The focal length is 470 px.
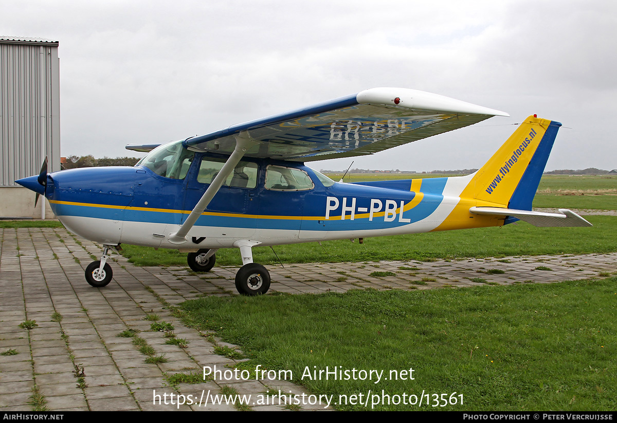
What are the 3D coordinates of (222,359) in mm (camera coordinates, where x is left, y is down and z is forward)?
(814, 1411, 4492)

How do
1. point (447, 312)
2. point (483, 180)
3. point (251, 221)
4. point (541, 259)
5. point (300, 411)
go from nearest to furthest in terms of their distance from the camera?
point (300, 411) → point (447, 312) → point (251, 221) → point (483, 180) → point (541, 259)

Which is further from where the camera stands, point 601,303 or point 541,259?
point 541,259

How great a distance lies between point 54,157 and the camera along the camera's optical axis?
1794cm

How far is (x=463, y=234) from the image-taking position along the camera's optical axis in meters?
17.6

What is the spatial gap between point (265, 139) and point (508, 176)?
566cm

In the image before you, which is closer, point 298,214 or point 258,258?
point 298,214

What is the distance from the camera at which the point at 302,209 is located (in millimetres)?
8188

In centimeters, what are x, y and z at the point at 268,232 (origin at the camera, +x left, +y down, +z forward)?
(67, 36, 799)

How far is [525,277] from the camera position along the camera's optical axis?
9.34 metres

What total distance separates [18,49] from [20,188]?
16.8 feet

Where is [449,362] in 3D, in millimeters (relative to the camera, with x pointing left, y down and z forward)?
(-1297, 1387, 4355)

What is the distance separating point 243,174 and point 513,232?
44.0 ft

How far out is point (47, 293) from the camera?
23.0 feet

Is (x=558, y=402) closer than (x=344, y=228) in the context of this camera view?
Yes

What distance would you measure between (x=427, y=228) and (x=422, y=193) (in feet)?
2.28

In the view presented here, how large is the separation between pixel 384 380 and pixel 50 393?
2.63m

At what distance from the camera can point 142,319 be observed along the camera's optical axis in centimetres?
585

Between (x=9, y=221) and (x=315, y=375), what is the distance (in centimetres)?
1782

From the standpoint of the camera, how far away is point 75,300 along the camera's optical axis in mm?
6633

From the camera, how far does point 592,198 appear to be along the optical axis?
40.5m

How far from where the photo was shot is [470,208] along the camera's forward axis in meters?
9.52

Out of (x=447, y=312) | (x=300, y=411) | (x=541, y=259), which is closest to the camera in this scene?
(x=300, y=411)
